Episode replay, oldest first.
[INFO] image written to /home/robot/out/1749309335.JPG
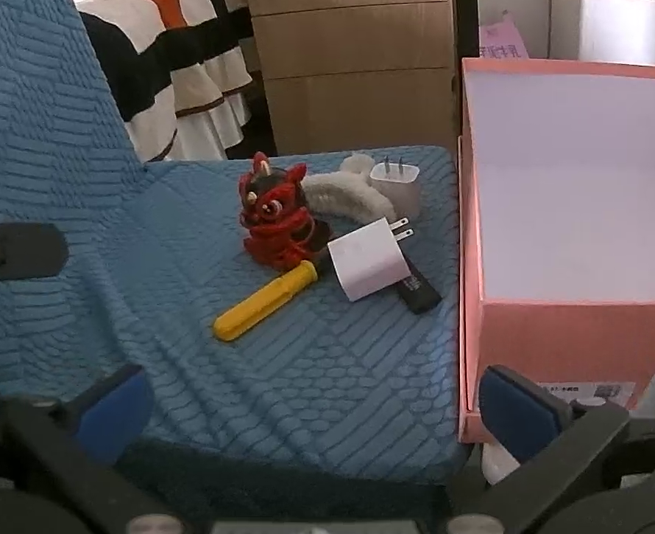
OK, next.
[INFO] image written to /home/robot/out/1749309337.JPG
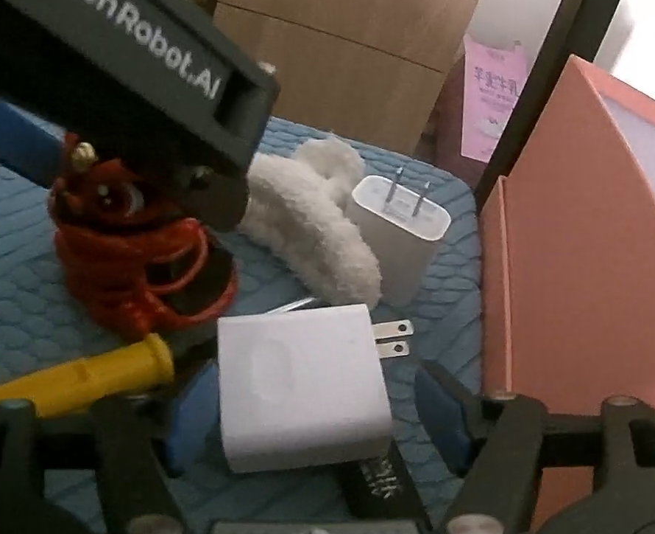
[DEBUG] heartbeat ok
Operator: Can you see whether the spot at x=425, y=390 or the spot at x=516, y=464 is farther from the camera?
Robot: spot at x=425, y=390
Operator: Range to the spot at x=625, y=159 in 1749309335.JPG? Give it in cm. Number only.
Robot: 50.6
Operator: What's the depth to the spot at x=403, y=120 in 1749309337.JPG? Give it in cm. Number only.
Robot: 92.1
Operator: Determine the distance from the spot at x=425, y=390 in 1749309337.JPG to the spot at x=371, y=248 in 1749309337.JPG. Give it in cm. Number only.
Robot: 13.2
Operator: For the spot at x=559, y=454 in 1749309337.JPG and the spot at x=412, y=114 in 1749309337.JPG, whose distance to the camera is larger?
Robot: spot at x=412, y=114 in 1749309337.JPG
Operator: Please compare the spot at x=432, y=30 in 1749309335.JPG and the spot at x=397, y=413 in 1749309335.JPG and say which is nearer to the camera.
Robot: spot at x=397, y=413 in 1749309335.JPG
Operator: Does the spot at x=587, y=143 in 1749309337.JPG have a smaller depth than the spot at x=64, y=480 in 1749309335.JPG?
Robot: No.
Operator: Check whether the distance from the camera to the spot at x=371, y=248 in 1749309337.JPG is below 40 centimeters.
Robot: Yes.
